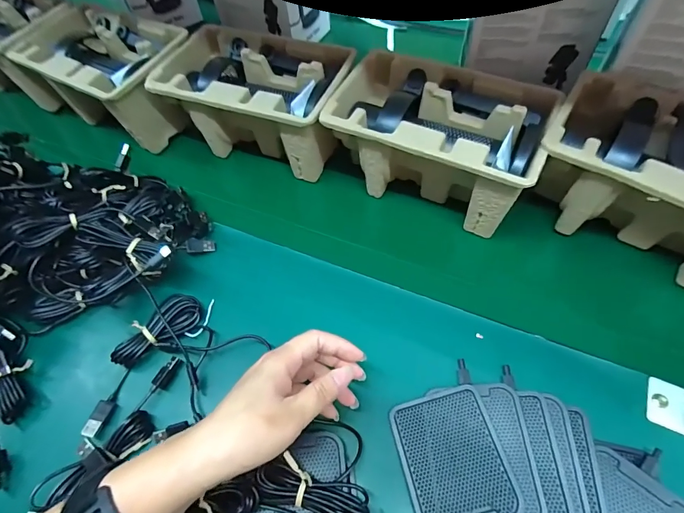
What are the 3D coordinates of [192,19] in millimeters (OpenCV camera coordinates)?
(-285, -450, 714)

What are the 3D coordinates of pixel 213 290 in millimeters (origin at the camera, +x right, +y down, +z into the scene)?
(-140, 37, 408)

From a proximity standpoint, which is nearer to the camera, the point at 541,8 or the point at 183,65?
the point at 541,8

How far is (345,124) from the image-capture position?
15.44 inches

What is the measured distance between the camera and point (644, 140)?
0.36m

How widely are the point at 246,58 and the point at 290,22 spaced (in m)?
0.17

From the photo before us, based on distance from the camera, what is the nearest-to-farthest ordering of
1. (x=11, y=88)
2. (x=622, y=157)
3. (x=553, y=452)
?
(x=553, y=452)
(x=622, y=157)
(x=11, y=88)

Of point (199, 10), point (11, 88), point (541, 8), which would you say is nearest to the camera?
point (541, 8)

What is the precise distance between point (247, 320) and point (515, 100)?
373mm

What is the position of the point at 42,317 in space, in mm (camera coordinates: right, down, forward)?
(-300, 61, 376)

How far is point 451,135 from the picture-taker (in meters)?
0.44

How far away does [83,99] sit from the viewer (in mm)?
549

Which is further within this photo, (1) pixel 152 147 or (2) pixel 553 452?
(1) pixel 152 147

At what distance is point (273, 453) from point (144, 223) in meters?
0.28

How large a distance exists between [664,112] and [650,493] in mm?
345

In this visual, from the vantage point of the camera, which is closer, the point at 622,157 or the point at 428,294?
the point at 622,157

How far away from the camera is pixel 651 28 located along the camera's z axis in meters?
0.37

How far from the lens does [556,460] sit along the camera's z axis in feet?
0.95

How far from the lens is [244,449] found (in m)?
0.22

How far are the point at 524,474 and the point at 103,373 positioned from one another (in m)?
0.39

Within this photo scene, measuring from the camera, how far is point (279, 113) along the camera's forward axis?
1.338 ft

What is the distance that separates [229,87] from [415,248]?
29.8cm

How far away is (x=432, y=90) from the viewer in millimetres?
413
